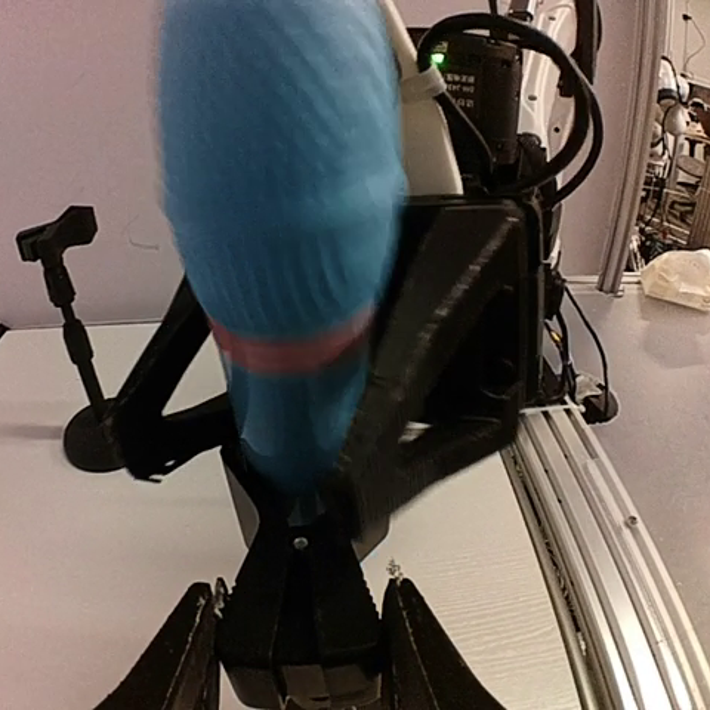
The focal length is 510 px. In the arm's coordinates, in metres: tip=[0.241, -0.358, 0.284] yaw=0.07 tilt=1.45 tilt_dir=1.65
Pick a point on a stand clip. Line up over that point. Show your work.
Stand clip: at (293, 636)
Where the gripper would land: (299, 606)
Gap right in the image ≈ -0.001 m
Gap up in the image ≈ -0.007 m
Image right, in the arm's axes = (cos(yaw), sin(yaw)) = (cos(0.07), sin(0.07)) = (0.998, 0.070)
Image up, in the arm's axes = (-sin(yaw), cos(yaw)) = (-0.070, 0.998)
Move = gap right × image right + gap up × image up = -0.001 × (0.998, 0.070) + (-0.007) × (-0.070, 0.998) = (-0.001, -0.007) m
New position = tip + move = (0.241, -0.358) + (-0.001, -0.007) = (0.240, -0.365) m
Length of the move = √((-0.001)² + (-0.007)²) = 0.007 m
Lined up before moving (within 0.02 m)? 0.007 < 0.02, so yes
